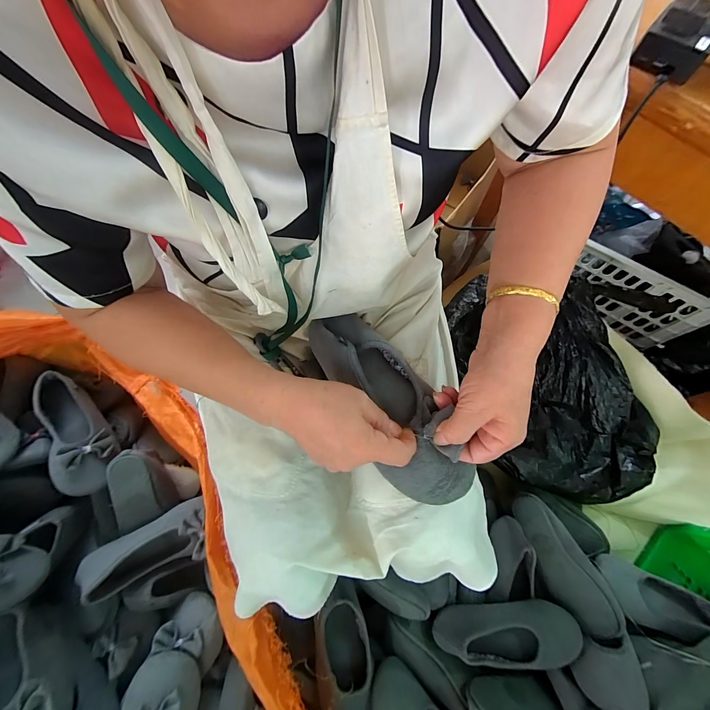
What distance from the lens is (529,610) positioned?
1.765 feet

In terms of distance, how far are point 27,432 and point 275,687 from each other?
60.9cm

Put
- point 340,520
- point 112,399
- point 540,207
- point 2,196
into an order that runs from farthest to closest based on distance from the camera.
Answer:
point 112,399 → point 340,520 → point 540,207 → point 2,196

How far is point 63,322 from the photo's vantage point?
1.866ft

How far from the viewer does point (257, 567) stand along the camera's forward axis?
0.309 metres

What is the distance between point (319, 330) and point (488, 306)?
17.9 cm

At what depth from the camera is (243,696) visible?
1.672 feet

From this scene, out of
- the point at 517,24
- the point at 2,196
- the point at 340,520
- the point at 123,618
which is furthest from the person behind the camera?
the point at 123,618

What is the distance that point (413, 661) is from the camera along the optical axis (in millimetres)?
531

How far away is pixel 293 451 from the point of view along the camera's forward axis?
344mm

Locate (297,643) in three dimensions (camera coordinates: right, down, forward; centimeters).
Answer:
(-10.0, 49.9, 53.9)

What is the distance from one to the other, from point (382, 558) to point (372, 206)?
0.337 m

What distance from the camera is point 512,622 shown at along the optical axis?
0.523 metres

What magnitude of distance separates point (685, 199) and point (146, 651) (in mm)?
1061

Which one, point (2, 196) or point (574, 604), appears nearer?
point (2, 196)

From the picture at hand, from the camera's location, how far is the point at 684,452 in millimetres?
669

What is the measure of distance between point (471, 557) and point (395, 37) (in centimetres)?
41.0

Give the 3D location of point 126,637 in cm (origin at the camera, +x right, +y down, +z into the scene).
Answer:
(-38.1, 47.1, 52.1)

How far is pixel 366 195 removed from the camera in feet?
0.688

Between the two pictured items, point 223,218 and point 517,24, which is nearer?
point 517,24

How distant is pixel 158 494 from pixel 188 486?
0.220ft

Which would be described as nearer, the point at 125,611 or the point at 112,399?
the point at 125,611

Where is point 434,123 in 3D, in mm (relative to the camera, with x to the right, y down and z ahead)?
(49, -143, 192)
